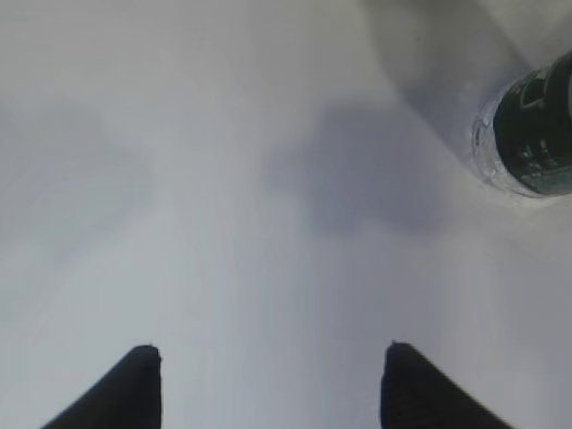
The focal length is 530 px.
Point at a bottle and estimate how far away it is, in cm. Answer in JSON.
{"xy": [549, 130], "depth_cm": 20.7}
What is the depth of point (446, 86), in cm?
27.2
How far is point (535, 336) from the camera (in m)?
0.276
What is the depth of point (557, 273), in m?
0.277
